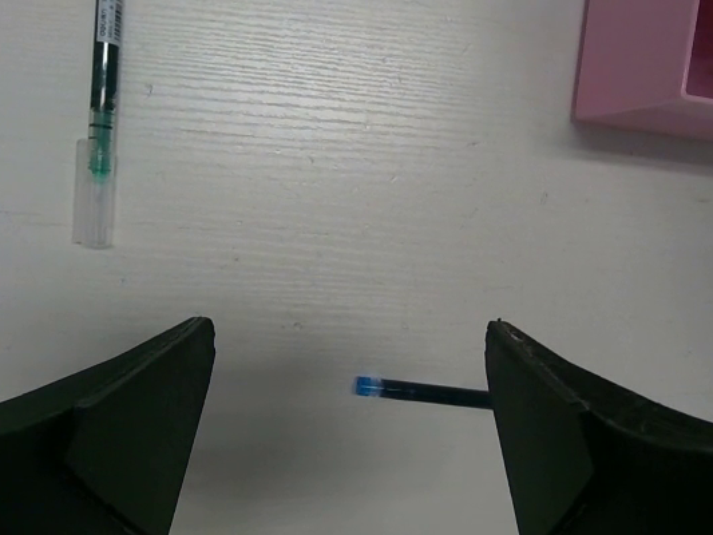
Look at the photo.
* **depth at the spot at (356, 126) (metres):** 0.246
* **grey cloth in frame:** No
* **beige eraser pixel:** Not found
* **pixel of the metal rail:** Not visible
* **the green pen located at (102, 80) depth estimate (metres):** 0.216
